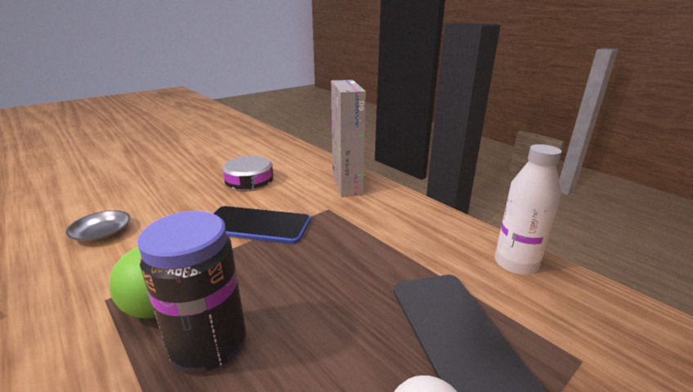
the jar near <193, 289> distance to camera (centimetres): 28.3
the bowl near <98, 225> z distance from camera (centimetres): 53.5
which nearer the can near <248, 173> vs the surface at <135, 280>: surface at <135, 280>
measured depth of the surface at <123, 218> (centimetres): 54.2
